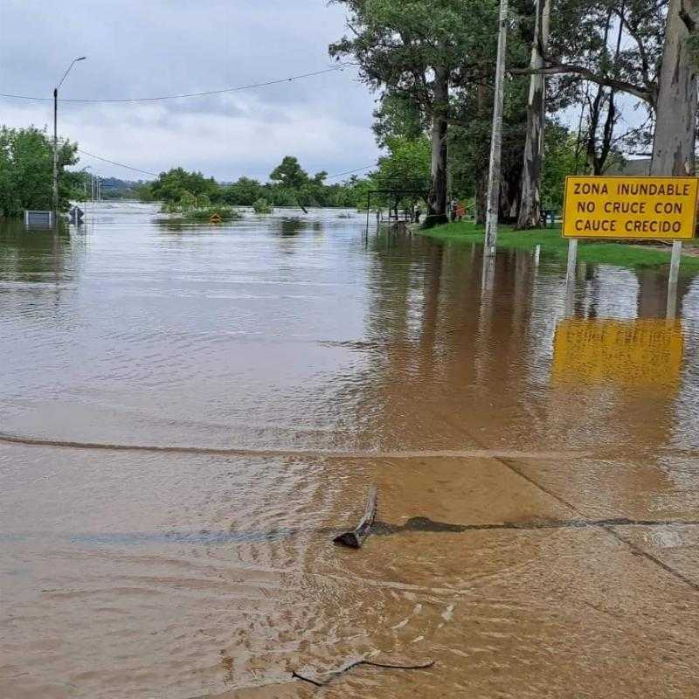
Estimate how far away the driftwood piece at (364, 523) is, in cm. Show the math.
Opposite edges: (376, 490), (334, 544)
Real size ~ 34.5 cm
Size in pixels = sqrt((376 - 334)**2 + (544 - 490)**2) = 68 px
Focal length ~ 810 px
Depth = focal length * real size / size in pixels = 810 * 34.5 / 68 = 411.0 cm
